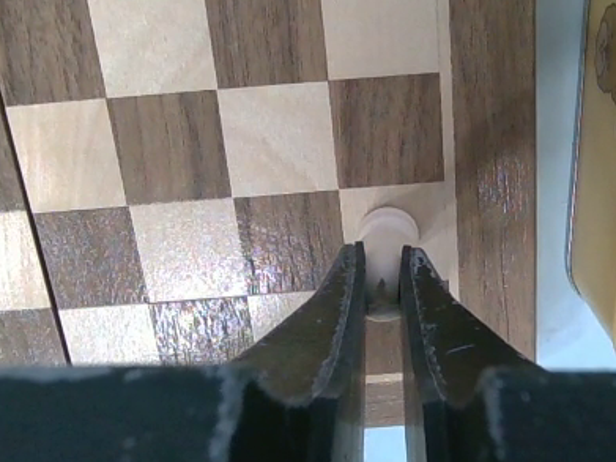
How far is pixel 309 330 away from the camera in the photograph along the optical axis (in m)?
0.09

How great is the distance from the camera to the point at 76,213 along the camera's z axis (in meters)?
0.18

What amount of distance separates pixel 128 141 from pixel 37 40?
34 millimetres

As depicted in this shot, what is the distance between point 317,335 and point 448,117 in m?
0.09

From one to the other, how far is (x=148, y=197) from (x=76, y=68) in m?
0.04

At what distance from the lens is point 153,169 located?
175mm

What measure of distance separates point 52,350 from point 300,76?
0.11m

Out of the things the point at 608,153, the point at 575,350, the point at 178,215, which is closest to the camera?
the point at 608,153

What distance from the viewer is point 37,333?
0.20 m

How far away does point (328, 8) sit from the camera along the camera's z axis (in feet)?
0.51

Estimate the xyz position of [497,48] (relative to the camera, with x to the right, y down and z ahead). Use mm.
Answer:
(49, -48, 154)

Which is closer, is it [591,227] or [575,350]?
[591,227]

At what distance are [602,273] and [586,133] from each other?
0.04 meters

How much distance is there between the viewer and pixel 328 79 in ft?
0.53

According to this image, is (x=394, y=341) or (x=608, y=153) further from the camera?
(x=394, y=341)

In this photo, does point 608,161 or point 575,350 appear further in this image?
point 575,350

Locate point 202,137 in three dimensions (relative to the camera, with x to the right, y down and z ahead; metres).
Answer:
(-0.028, -0.025, 0.171)

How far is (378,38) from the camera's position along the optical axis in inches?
6.15

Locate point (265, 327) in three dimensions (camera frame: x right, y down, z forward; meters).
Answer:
(-0.012, 0.029, 0.191)

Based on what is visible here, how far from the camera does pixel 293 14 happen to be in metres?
0.16

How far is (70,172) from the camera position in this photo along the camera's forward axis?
17.8 centimetres

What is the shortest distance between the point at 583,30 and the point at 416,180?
6.8 cm

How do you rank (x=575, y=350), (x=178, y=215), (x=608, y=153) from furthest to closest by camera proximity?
1. (x=575, y=350)
2. (x=178, y=215)
3. (x=608, y=153)
